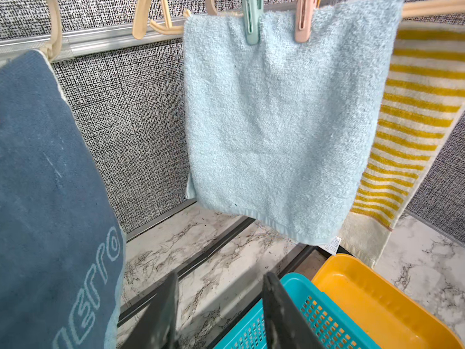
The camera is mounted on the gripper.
Question: What's the minimum gripper opening that fits around the light aqua towel? Measure in centimetres. Tell me briefly.
Answer: Roughly 21.3 cm.

Question: need distance the pink clothespin located at (303,7) to the light aqua towel located at (284,101)
Measure in centimetres. Answer in a sentence.
Answer: It's about 8.1 cm.

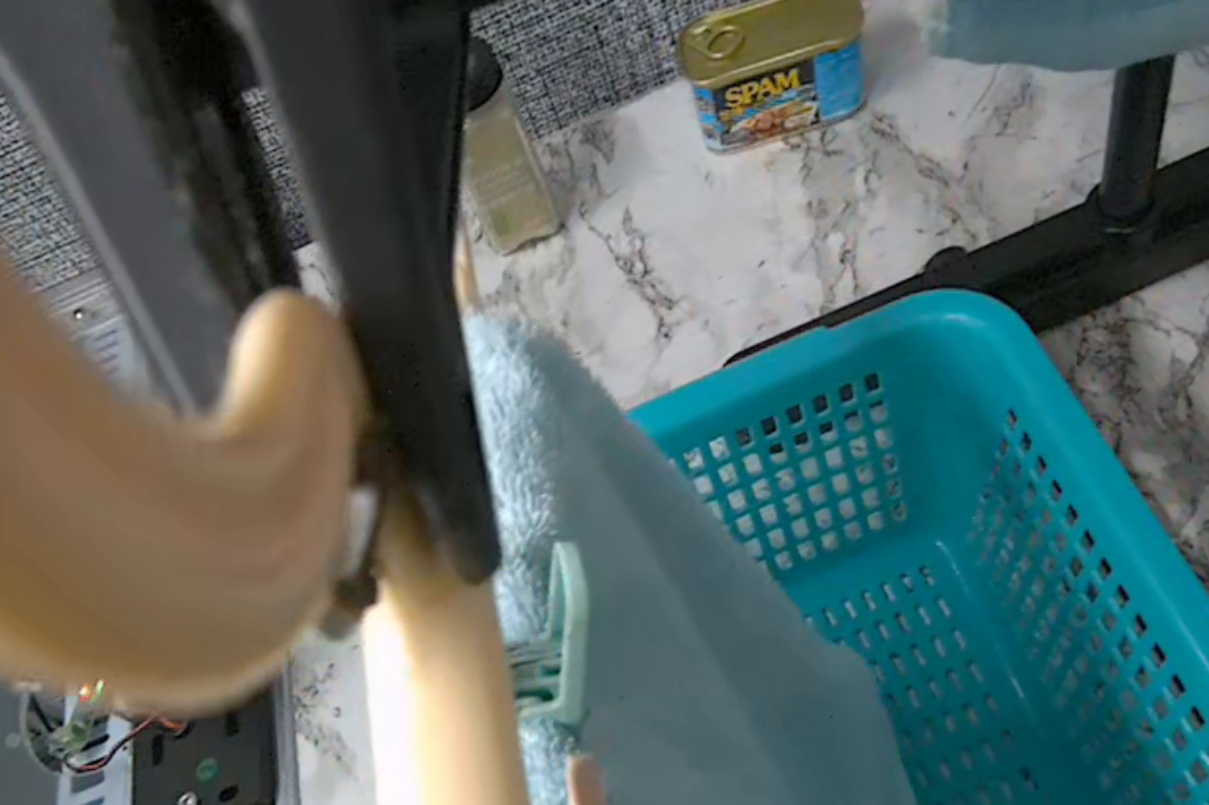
Question: What's the minimum gripper opening that fits around the Spam can? Measure in centimetres. Tell me briefly.
Answer: Roughly 9.2 cm.

